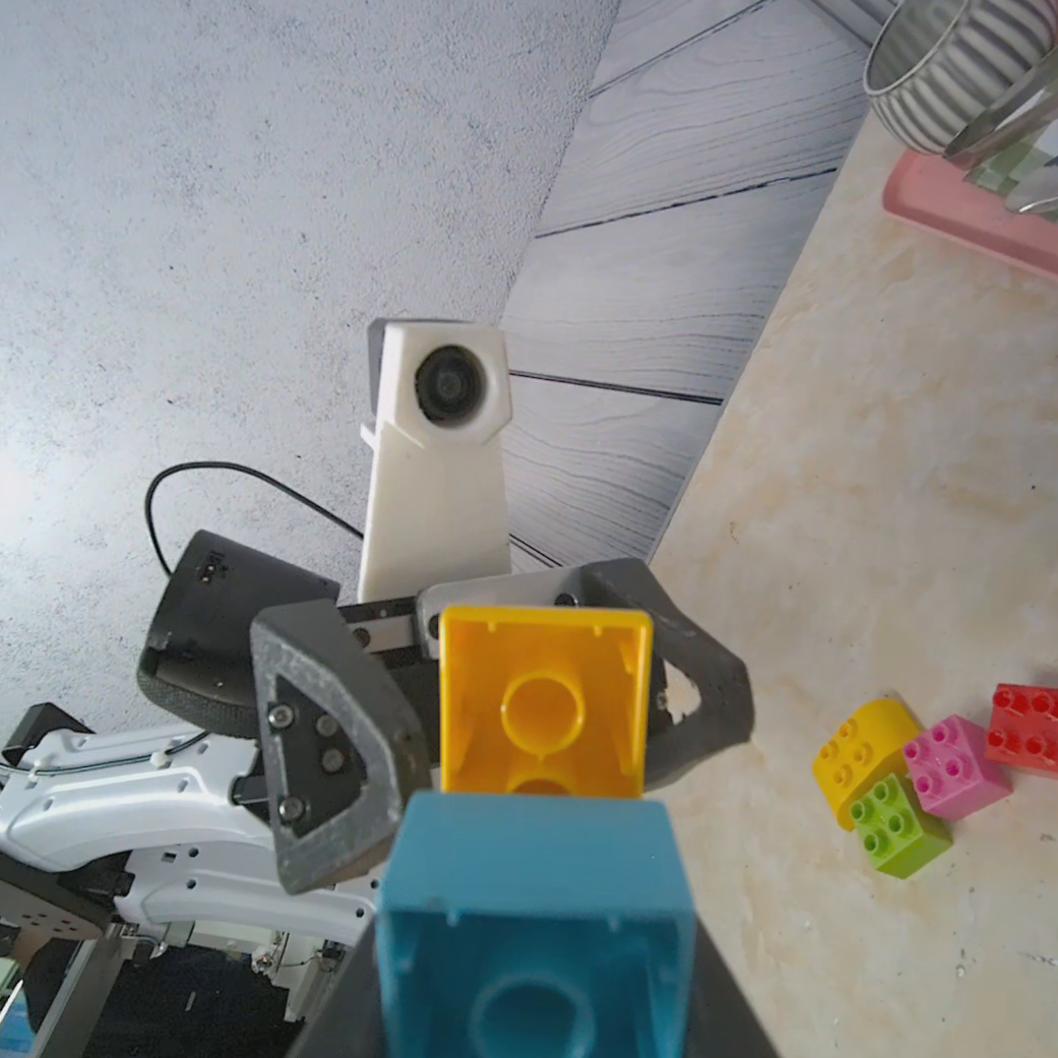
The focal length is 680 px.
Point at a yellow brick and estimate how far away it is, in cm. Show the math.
Location: (860, 754)
Edges: (824, 797), (909, 713)
Size in the image = √((909 − 824)² + (797 − 713)²) = 120 px
True size ≈ 6.0 cm
Depth = focal length × true size ÷ size in the image = 680 × 6.0 ÷ 120 = 34.0 cm
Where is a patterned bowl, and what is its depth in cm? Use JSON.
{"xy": [969, 29], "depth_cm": 39.7}
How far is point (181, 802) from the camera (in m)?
0.353
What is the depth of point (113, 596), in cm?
75.1
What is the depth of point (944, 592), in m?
0.357
